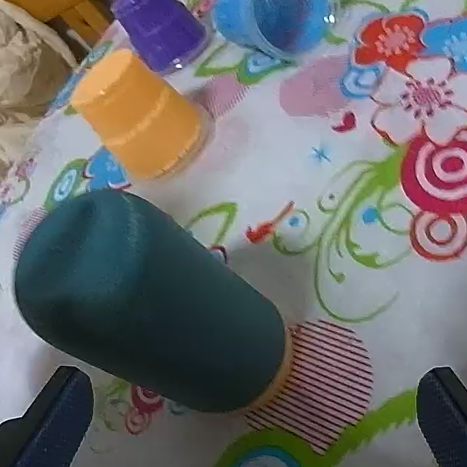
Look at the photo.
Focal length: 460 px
With a barrier placed midway between the orange cup @ (138, 117) and the blue cup @ (275, 13), which side of it in the image, left or right, would the arm reach to grab the blue cup @ (275, 13)?
(1) left
(2) right
Answer:
2
For someone standing behind the camera and facing the same way, is the orange cup @ (138, 117) to their left or right of the blue cup @ (275, 13)?
(1) right
(2) left
Answer:
2
